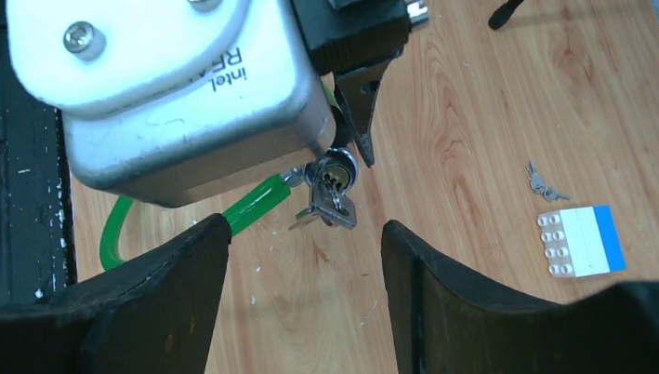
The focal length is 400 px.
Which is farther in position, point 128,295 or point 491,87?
point 491,87

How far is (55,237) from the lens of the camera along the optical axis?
0.326m

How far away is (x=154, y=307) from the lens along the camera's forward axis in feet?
0.277

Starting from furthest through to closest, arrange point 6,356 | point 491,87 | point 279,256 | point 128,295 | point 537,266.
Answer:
point 491,87 → point 537,266 → point 279,256 → point 128,295 → point 6,356

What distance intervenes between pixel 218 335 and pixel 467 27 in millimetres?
416

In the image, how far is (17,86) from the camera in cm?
34.5

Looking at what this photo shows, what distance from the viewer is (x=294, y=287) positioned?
356 mm

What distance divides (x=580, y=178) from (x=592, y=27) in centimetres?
20.3

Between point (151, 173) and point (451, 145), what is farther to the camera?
point (451, 145)

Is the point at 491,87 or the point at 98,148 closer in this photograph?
the point at 98,148

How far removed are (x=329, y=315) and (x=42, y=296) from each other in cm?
23.6

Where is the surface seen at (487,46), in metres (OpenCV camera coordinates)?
(0.181, -0.161, 0.457)

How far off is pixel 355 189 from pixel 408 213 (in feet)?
0.188

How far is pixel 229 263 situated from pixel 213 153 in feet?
1.001

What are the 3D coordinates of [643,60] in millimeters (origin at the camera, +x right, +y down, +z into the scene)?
(392, -157, 499)

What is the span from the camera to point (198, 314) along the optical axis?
11.4cm

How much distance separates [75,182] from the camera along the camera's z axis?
338 millimetres

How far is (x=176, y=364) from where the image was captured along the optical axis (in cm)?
9.6

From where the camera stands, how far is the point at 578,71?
47.5 centimetres

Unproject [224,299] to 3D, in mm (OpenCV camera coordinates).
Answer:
(-90, 96, 342)

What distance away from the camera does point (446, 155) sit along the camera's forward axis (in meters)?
0.415

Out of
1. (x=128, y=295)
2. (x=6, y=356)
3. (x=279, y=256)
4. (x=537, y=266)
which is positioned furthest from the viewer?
(x=537, y=266)

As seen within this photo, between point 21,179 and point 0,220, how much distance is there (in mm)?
37
